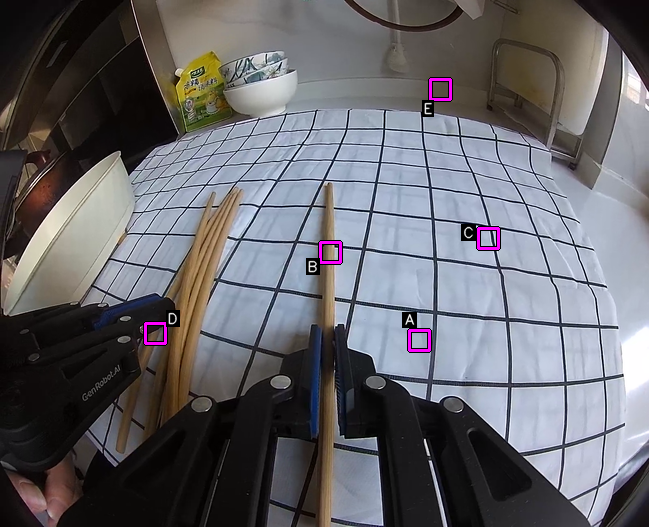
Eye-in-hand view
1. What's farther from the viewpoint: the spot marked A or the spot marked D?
The spot marked D.
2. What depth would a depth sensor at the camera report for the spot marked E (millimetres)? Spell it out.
Three hundred forty-five millimetres.
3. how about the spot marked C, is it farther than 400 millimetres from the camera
No.
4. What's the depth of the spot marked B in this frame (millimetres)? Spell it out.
One hundred sixty-one millimetres.
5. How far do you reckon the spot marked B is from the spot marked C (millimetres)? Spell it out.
One hundred seventeen millimetres.
